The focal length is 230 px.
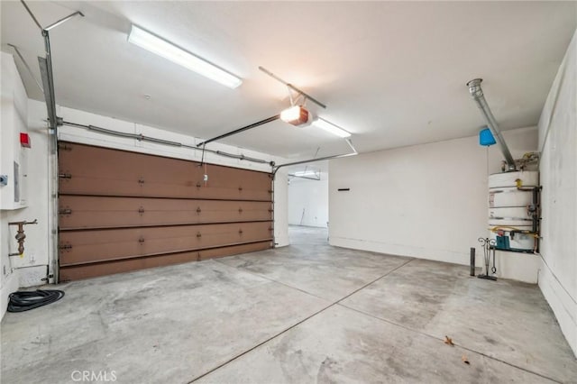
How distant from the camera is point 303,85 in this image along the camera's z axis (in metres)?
2.85

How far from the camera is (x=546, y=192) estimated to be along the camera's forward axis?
3.14 m

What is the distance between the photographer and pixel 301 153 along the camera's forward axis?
6.77 metres

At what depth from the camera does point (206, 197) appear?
17.7ft

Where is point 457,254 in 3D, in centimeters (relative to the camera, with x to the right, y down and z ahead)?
(367, 136, 491)

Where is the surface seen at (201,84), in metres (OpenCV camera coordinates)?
(-1.10, -1.36, 2.86)

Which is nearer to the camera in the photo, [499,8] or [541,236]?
[499,8]

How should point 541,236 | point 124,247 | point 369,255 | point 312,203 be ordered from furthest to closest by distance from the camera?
point 312,203, point 369,255, point 124,247, point 541,236

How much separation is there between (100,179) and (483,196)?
733 centimetres

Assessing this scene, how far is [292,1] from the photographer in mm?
1677

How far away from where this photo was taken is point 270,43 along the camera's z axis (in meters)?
2.12

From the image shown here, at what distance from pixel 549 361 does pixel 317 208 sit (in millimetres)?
10996

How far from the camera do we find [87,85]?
2.92m

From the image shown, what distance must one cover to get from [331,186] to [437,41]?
5.27m

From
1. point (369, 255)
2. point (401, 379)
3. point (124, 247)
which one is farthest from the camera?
point (369, 255)

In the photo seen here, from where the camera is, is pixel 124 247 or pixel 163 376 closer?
pixel 163 376

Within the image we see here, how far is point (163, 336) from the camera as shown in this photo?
2123 mm

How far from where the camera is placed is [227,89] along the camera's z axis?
118 inches

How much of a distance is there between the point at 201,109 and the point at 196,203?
2.35m

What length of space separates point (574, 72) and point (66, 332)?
206 inches

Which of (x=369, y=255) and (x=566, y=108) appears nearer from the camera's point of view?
(x=566, y=108)

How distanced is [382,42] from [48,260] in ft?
17.5

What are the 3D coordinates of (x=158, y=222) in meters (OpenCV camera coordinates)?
(-2.66, 0.62, 4.61)
